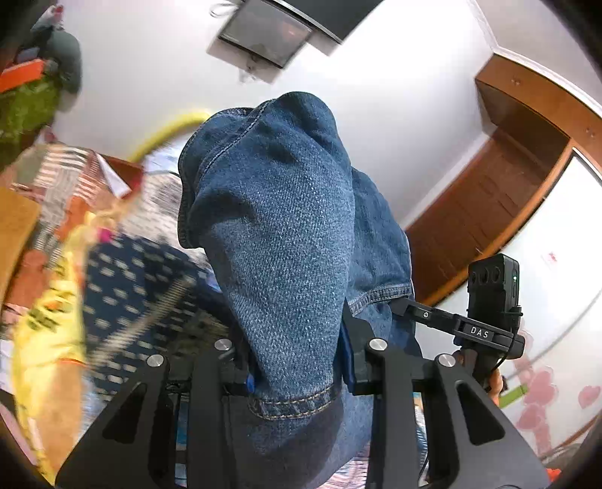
lens-to-point (266, 82) distance ... 103.5 cm
proximity winner point (454, 119) vs point (410, 243) ... Point (454, 119)
camera depth of point (160, 88) ... 85.0 cm
camera range to point (291, 346) ... 7.7 cm
point (291, 346) distance from point (242, 59) ... 130.5 cm
estimated depth of point (242, 59) ... 88.3 cm
